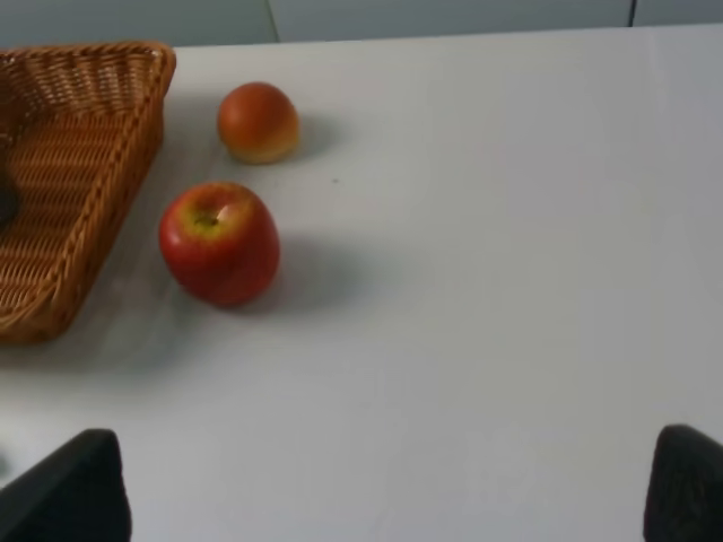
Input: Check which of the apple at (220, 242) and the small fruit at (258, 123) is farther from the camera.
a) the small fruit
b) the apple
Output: a
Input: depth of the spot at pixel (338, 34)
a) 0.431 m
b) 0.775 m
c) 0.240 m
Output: b
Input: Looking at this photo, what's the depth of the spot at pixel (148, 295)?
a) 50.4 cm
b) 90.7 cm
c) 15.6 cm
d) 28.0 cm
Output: a
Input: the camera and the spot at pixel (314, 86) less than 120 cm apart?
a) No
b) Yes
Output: b
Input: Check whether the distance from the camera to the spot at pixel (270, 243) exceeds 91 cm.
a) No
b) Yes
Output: a
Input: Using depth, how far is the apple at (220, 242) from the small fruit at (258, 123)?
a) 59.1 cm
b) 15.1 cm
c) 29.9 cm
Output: b
